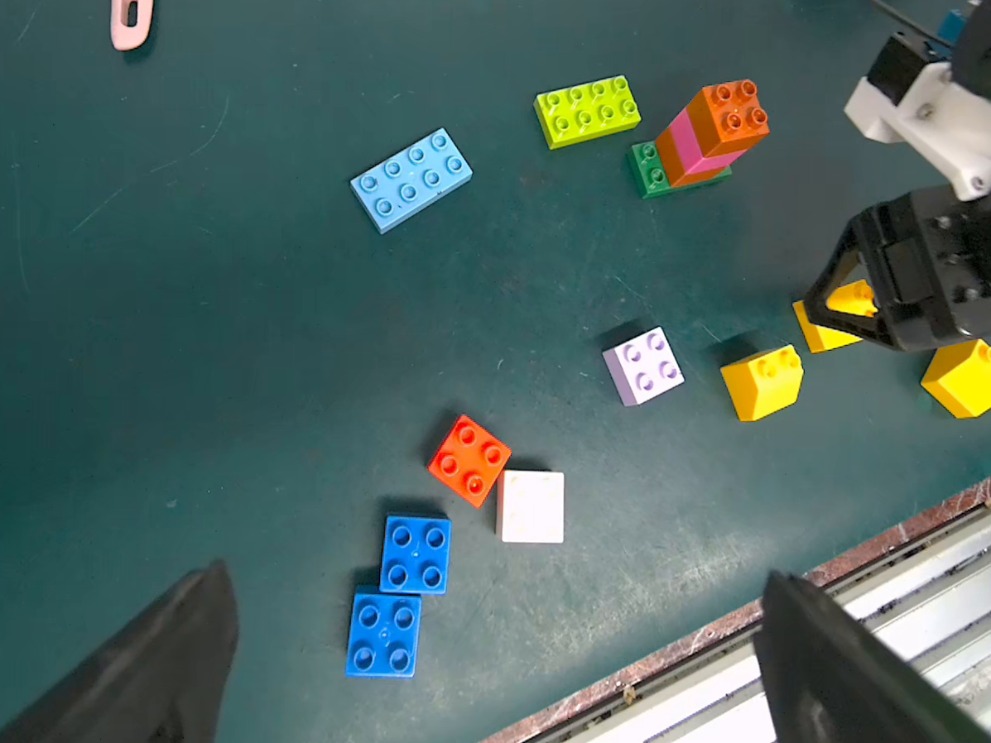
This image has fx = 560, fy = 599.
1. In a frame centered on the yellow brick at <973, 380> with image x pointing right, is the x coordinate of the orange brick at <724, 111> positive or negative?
negative
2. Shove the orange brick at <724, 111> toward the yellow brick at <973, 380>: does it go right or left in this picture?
right
